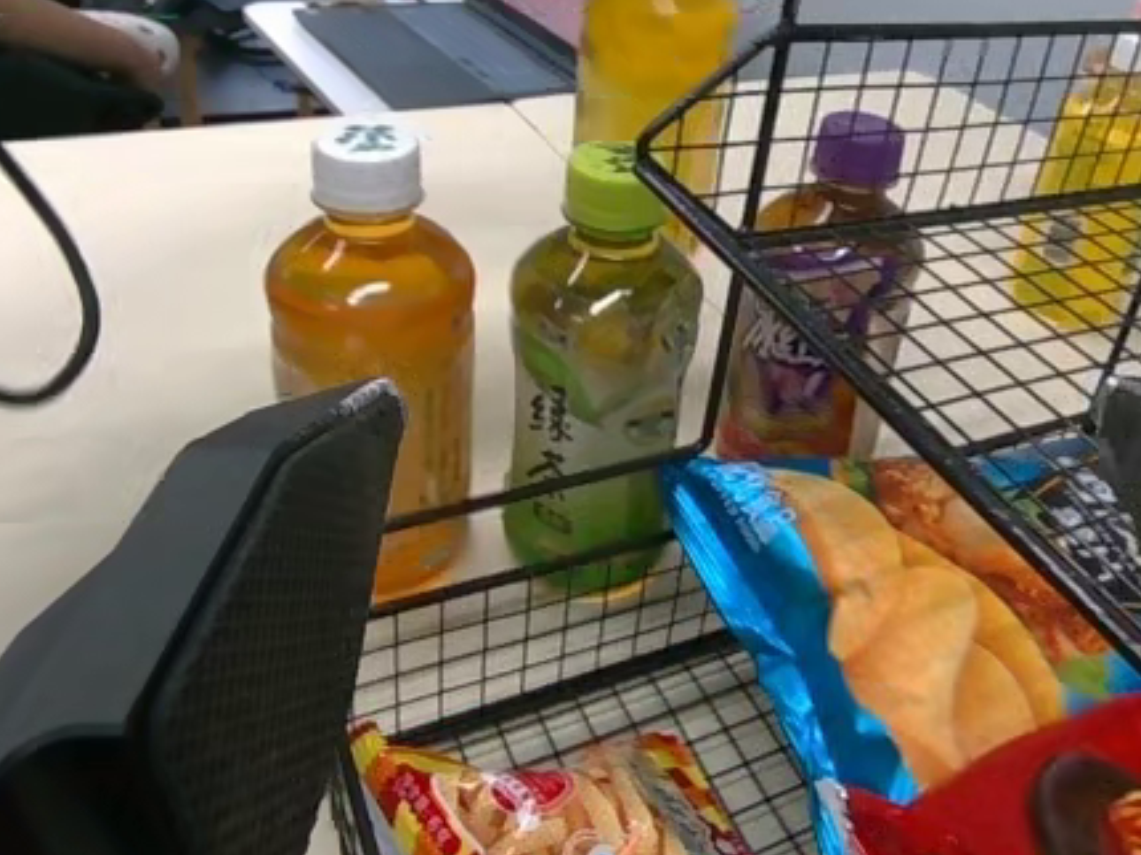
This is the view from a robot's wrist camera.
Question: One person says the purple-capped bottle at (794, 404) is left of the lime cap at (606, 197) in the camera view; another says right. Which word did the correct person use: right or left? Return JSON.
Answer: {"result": "right"}

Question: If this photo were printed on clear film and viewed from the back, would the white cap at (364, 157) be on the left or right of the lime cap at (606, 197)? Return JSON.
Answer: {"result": "right"}

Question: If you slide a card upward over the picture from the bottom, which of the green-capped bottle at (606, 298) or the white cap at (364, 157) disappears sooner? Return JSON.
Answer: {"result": "the green-capped bottle"}

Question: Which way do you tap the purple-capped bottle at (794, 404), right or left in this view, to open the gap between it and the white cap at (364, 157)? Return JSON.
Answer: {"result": "right"}

